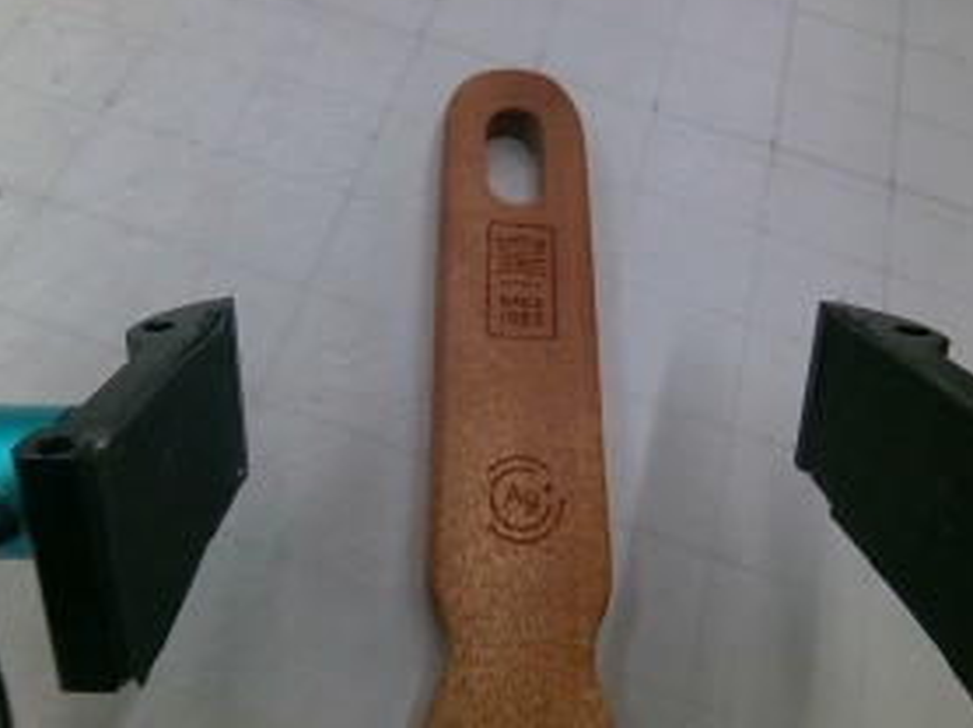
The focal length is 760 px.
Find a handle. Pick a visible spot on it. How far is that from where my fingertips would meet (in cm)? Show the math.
Where the fingertips would meet: at (513, 358), depth: about 11.4 cm
Handle: at (519, 554), depth: about 10.3 cm
Ahead = object depth - fingertip depth = 10.3 - 11.4 = -1.1 cm
Right of the fingertips: about 0.0 cm
Down from the fingertips: about 2.6 cm
Total distance = sqrt(ahead^2 + right^2 + down^2) = sqrt((-1.1)^2 + 0.0^2 + 2.6^2) = 2.8 cm
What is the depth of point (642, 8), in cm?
15.9
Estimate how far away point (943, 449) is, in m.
0.073
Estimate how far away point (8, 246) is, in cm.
12.3
